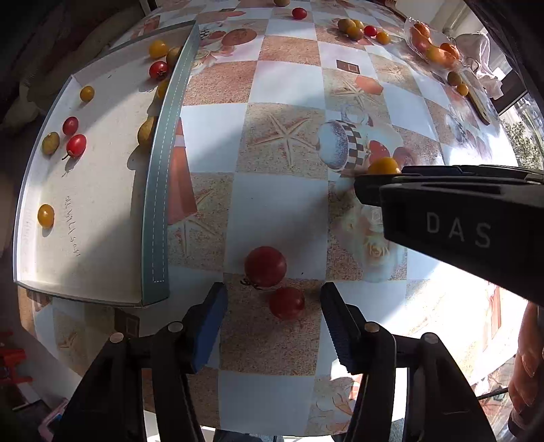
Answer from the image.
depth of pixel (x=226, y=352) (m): 0.117
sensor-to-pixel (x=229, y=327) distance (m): 0.121
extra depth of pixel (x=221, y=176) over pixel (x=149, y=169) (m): 0.038
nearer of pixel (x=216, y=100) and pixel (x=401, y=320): pixel (x=401, y=320)
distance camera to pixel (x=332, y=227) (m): 0.133
